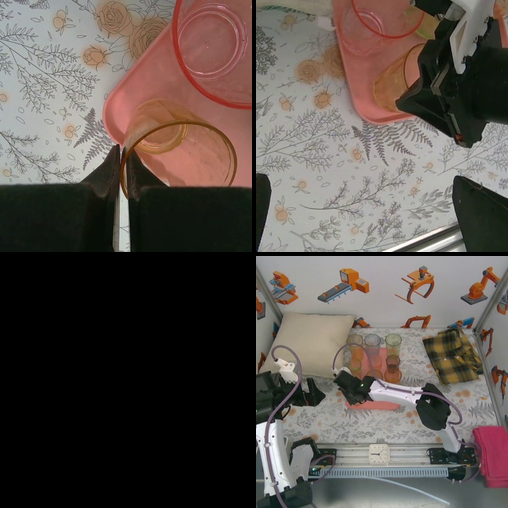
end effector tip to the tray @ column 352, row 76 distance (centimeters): 26
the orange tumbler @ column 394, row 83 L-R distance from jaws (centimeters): right by 4
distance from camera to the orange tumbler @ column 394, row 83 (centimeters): 36
